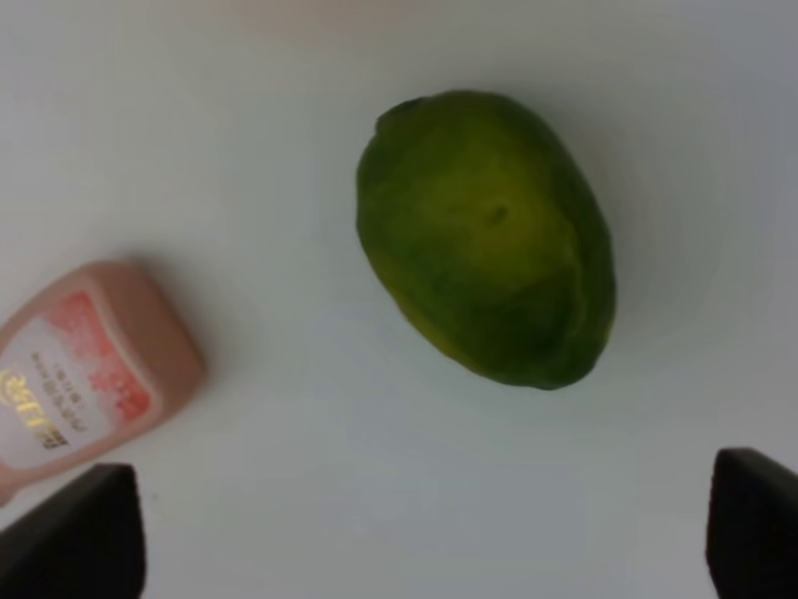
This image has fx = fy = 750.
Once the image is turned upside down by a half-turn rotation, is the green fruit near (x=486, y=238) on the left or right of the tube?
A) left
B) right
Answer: A)
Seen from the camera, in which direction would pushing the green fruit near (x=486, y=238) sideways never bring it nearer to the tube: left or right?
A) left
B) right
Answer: B)
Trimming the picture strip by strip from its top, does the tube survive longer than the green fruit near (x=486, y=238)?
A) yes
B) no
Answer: A)
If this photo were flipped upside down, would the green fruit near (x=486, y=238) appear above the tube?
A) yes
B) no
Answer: B)
